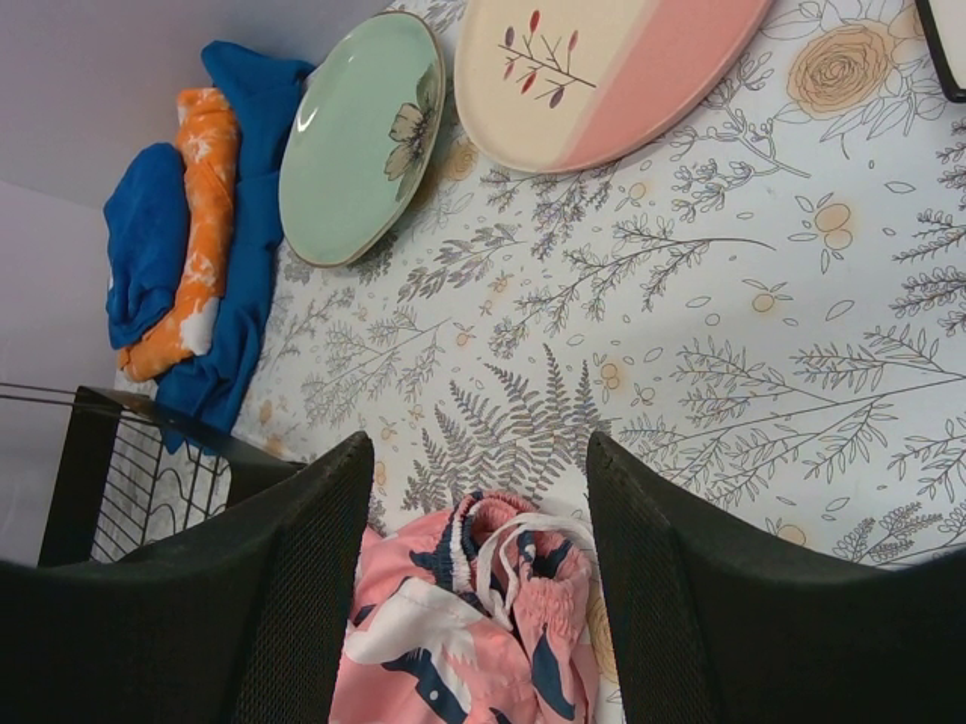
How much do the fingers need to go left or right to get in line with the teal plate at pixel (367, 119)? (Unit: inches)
3.6 in left
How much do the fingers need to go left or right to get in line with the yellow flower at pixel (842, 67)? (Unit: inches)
6.0 in right
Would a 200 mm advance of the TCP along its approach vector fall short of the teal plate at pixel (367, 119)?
yes
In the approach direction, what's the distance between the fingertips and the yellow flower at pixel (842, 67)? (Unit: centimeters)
17.4 cm
